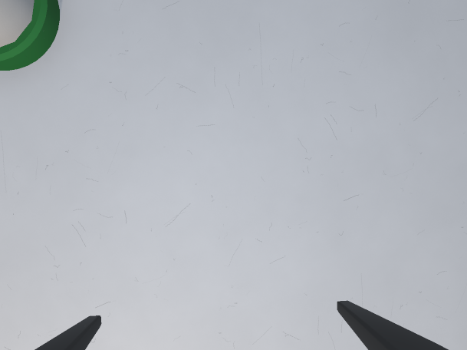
In the left-right direction, the spot at [245, 344] is displaced from the claw by 2.4 cm to the right.
To face the spot at [441, 332] head-on, the hand should translate 19.5 cm to the right and 8.3 cm down.
To be aimed dead at the spot at [245, 344], I should move in my camera view down.
